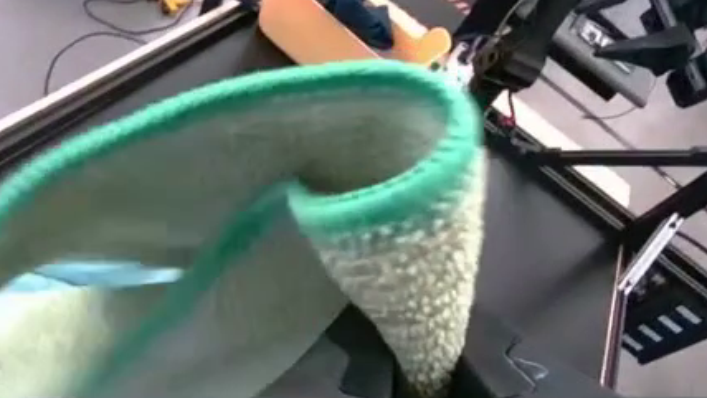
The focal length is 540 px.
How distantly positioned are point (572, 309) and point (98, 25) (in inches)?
69.17

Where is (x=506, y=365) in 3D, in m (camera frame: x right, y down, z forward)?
(0.019, 0.021, 0.066)

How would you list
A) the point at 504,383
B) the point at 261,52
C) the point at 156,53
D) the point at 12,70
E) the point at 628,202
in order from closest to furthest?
the point at 504,383 < the point at 156,53 < the point at 261,52 < the point at 628,202 < the point at 12,70

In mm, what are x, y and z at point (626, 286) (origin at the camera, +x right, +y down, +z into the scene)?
(439, 141, 854)

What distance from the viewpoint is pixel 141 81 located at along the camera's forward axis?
0.67 m

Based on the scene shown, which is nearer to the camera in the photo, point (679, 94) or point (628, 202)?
point (679, 94)

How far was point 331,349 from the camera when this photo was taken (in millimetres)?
71

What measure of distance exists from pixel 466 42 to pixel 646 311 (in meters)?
0.62

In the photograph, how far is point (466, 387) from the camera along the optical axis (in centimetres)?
6.7

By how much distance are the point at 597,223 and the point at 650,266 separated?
110 mm

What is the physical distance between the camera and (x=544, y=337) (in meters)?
0.72

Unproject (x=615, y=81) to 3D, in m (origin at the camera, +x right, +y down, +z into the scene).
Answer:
(0.589, -0.264, 1.194)

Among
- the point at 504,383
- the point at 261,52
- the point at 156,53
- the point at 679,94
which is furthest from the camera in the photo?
the point at 261,52

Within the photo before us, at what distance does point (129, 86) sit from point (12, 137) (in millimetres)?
152

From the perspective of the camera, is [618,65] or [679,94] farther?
[618,65]

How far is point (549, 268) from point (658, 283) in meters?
0.30

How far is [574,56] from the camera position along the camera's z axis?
3.936 feet

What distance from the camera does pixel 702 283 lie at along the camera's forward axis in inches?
37.39

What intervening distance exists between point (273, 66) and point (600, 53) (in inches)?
17.90

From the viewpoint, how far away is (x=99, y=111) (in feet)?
2.03

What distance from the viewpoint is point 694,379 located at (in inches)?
88.78

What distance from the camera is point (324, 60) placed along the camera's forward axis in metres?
0.77

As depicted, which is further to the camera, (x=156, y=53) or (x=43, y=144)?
(x=156, y=53)
